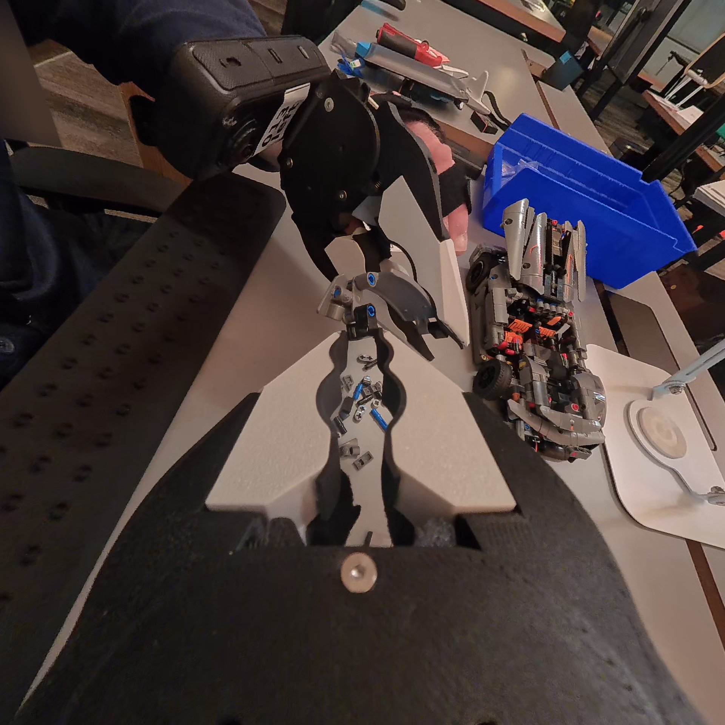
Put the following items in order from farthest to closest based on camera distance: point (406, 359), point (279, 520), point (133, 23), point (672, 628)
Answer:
1. point (672, 628)
2. point (133, 23)
3. point (406, 359)
4. point (279, 520)

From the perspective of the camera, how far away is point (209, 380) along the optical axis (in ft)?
0.84

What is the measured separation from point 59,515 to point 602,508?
0.43 metres

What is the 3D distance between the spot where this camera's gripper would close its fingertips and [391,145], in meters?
0.10

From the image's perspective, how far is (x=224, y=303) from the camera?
0.28 meters

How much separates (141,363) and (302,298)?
6.18 inches

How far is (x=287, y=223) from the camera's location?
376 mm

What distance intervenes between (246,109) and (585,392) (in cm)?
34.3

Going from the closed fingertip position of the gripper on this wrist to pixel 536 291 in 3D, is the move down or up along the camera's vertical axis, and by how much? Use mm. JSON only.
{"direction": "up", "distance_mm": 67}

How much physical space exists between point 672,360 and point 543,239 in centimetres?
31.9

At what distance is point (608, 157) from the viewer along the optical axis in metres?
0.53

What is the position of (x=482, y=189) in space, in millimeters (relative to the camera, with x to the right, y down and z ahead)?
(223, -321, 566)

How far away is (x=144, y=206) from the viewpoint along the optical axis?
436 millimetres

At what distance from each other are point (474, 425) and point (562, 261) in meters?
0.36

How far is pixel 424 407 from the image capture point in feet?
0.29

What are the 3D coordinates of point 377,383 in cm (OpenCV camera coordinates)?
(1.4, 2.0, 29.4)

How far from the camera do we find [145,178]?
18.32 inches

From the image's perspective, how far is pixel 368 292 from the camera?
0.19m

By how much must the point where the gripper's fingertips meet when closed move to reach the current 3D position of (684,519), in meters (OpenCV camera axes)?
(0.334, 0.178, 0.164)

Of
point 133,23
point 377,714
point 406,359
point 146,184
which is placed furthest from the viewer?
point 146,184

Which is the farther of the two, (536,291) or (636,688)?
(536,291)

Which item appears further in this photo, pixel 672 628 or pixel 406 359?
pixel 672 628

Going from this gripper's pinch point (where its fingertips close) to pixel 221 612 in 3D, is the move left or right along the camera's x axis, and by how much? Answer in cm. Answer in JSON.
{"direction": "left", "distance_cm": 2.1}

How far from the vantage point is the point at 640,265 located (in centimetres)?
47.4

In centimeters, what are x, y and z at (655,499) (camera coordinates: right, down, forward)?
(30.6, 14.4, 31.8)

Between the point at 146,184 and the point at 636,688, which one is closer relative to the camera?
the point at 636,688

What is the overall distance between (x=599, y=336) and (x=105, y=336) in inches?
22.69
